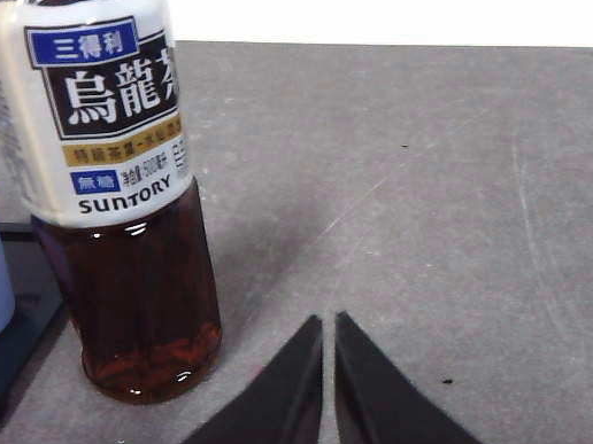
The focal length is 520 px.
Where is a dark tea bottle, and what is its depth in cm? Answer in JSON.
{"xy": [62, 24], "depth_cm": 14.6}
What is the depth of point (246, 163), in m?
0.416
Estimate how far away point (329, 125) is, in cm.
47.8
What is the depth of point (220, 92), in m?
0.536
